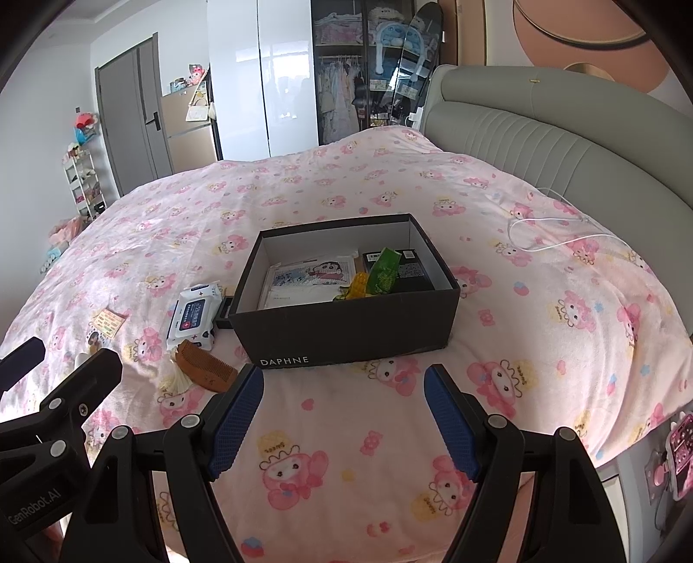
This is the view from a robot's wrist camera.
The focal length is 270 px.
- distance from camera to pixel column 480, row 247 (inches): 18.4
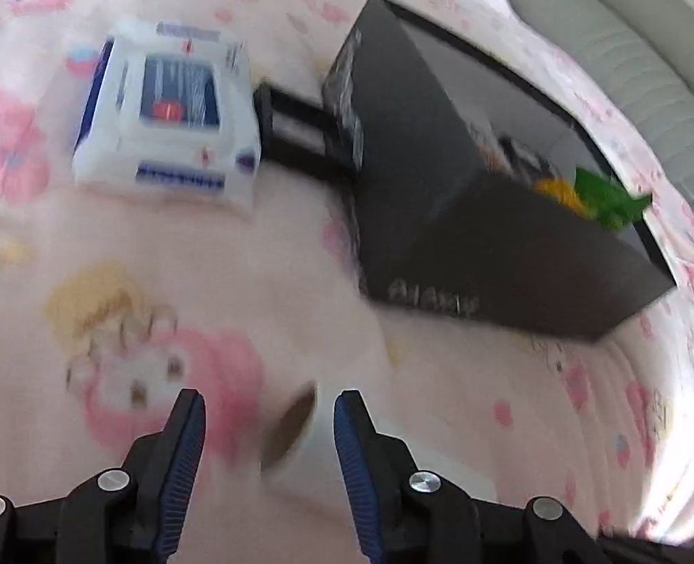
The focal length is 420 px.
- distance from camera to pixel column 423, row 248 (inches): 8.4
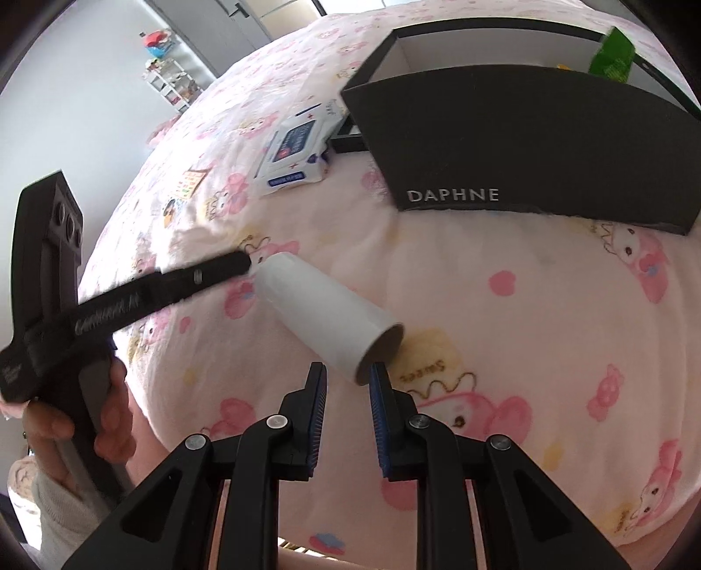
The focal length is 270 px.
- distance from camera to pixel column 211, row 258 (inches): 5.5
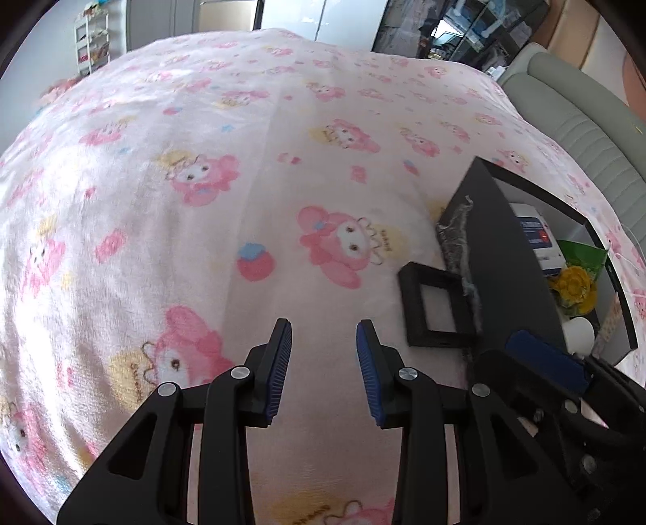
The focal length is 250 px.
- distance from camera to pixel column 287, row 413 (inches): 5.1
